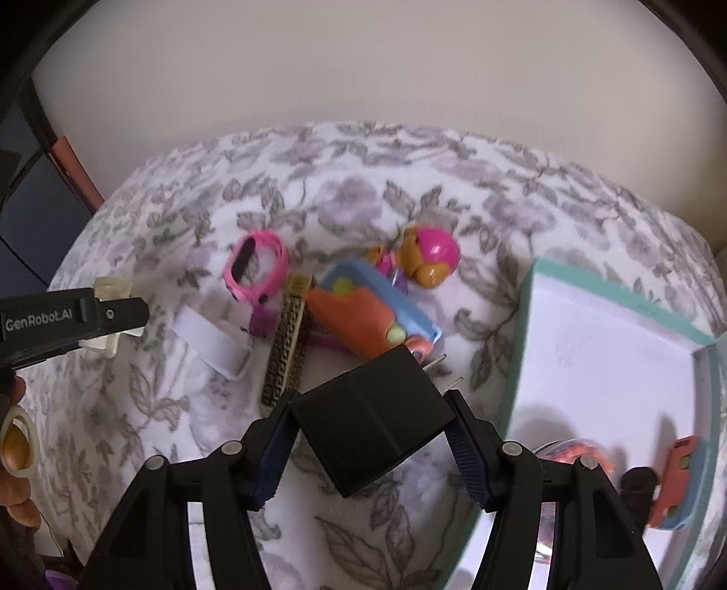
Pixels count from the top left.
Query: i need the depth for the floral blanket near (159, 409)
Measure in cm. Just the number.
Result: 16.8
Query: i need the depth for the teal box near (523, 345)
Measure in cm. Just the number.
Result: 13.2
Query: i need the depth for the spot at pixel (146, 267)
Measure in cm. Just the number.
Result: 25.0
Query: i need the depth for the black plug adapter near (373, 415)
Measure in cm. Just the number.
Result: 9.3
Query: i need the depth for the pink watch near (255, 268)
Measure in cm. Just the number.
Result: 21.6
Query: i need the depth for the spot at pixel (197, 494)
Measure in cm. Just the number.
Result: 5.8
